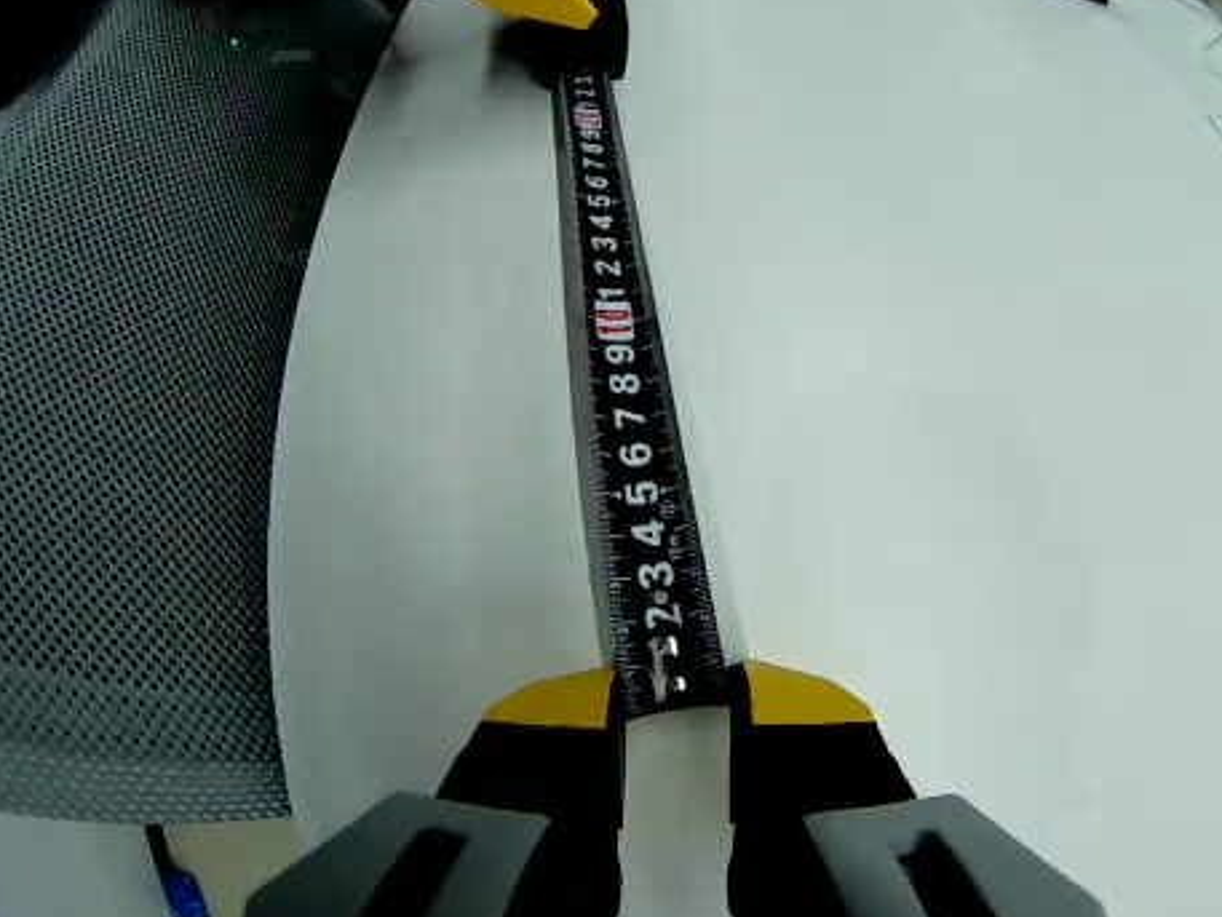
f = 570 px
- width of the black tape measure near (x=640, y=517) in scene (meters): 0.025
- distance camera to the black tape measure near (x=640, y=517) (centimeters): 12.9
